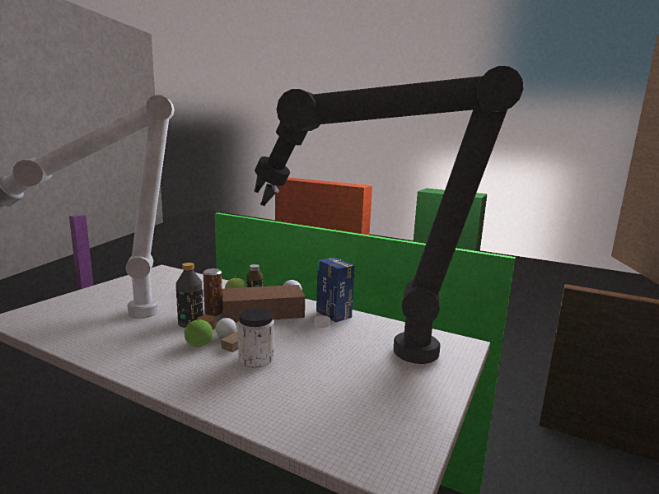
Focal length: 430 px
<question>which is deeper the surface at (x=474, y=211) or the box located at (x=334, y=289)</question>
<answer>The surface at (x=474, y=211)</answer>
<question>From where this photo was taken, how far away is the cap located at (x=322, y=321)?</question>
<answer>1.24 m</answer>
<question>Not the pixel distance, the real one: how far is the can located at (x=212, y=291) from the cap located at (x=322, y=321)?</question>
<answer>0.33 m</answer>
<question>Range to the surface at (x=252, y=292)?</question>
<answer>1.30 m</answer>
